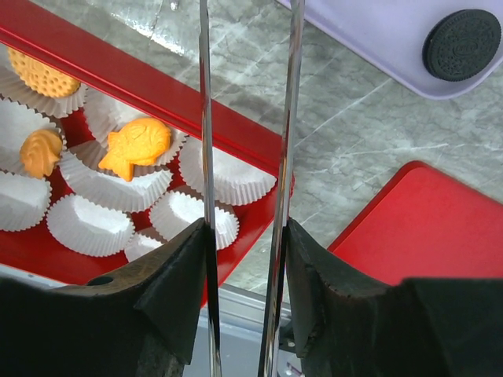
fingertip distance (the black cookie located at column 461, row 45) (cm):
19.3
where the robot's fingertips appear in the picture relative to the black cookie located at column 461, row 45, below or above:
below
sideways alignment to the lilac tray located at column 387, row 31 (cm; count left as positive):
-9.5
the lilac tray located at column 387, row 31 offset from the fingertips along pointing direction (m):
0.140
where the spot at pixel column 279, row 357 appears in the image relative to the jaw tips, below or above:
below
